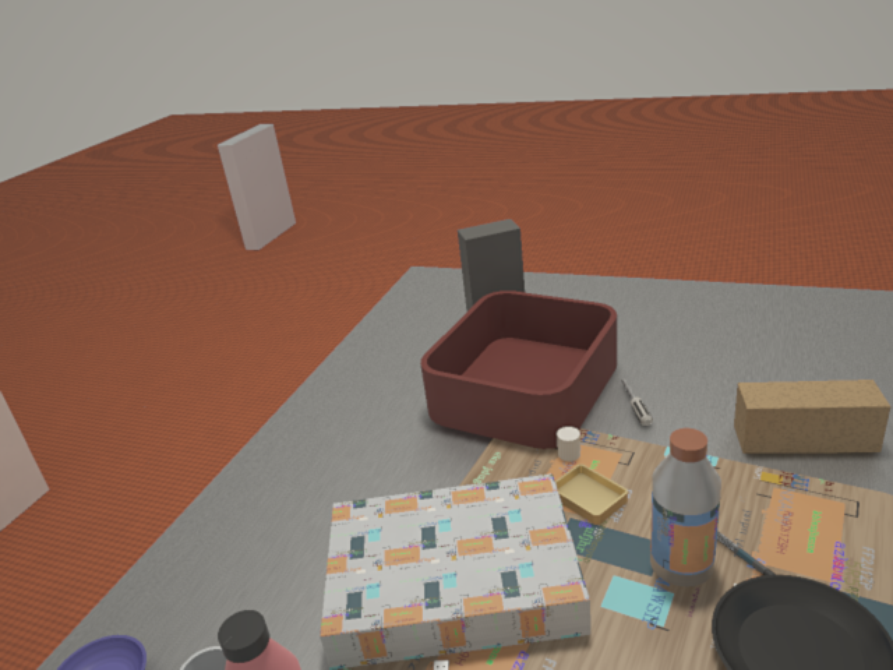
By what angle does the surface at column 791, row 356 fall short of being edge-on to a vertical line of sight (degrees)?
approx. 90°

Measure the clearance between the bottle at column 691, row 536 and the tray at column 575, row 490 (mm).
approx. 57 mm

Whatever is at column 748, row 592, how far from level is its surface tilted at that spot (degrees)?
approx. 36°

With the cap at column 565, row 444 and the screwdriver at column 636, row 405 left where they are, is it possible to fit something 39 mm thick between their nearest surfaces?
yep

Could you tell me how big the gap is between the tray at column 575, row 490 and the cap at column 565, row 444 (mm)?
approx. 22 mm

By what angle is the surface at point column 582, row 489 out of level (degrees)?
approx. 0°

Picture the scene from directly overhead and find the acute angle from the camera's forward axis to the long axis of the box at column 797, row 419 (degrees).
approx. 79°

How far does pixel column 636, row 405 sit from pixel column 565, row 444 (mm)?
approx. 122 mm

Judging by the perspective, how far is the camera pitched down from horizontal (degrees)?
approx. 29°

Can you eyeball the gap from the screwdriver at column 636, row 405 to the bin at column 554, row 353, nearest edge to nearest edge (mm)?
approx. 17 mm

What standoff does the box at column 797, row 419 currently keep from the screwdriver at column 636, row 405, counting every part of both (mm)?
approx. 90 mm

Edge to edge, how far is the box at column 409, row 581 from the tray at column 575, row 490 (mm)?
approx. 7 mm

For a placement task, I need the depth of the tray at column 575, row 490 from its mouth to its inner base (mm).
approx. 11 mm

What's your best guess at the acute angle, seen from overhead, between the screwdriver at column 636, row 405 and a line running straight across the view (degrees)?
approx. 84°

